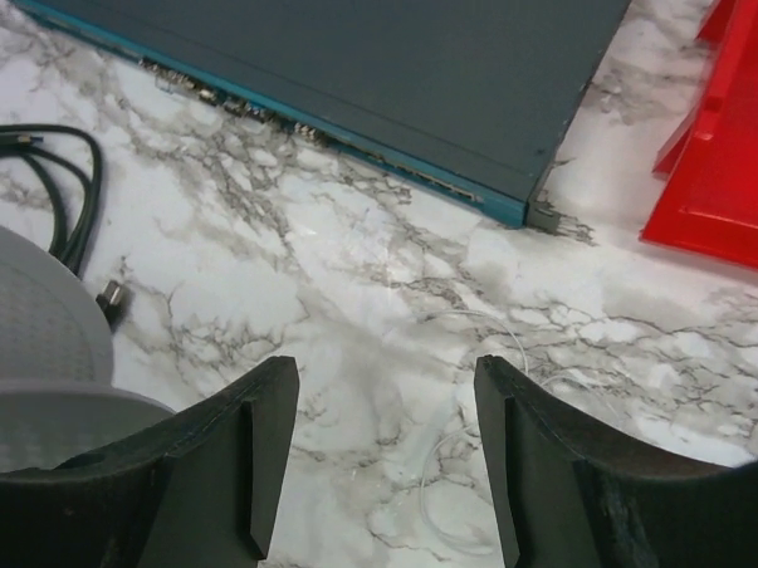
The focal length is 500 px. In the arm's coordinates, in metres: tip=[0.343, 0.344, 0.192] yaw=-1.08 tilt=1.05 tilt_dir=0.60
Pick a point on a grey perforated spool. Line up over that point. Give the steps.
Grey perforated spool: at (54, 332)
Spot straight below the gripper: (446, 378)
Gap right in the picture ≈ -0.127 m
Gap up in the picture ≈ 0.015 m
Picture right, in the arm's axes = (cos(yaw), sin(yaw)) = (cos(-1.08), sin(-1.08)) = (0.471, -0.882)
Picture up, in the arm's axes = (-sin(yaw), cos(yaw)) = (0.882, 0.471)
Move = gap right × picture right + gap up × picture up = -0.127 × (0.471, -0.882) + 0.015 × (0.882, 0.471) = (-0.047, 0.119) m
Goal = tip + move = (0.343, 0.344) + (-0.047, 0.119) = (0.296, 0.463) m
Distance to move = √((-0.047)² + 0.119²) = 0.128 m
Lined up already (within 0.02 m)? 0.128 ≥ 0.02, so no
